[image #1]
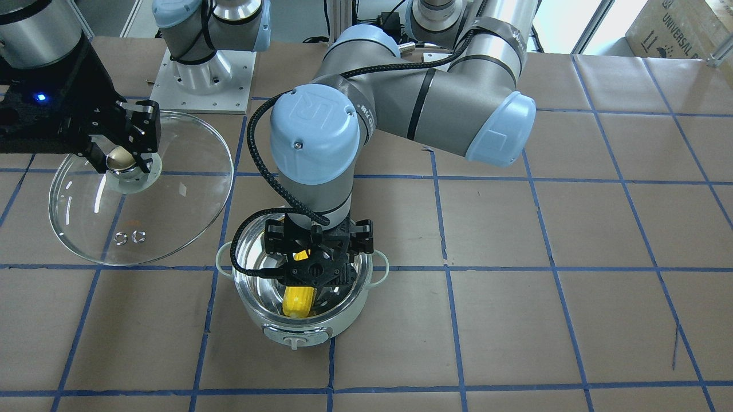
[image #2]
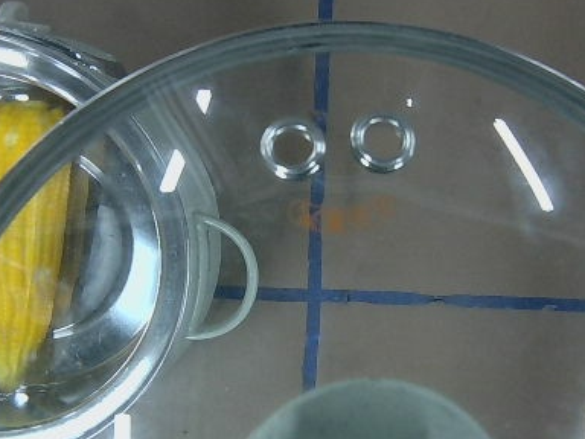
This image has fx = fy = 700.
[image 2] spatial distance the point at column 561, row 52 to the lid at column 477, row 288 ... 180 mm
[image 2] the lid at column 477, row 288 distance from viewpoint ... 518 mm
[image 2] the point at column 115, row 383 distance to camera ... 417 mm
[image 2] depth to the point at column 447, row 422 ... 167 mm
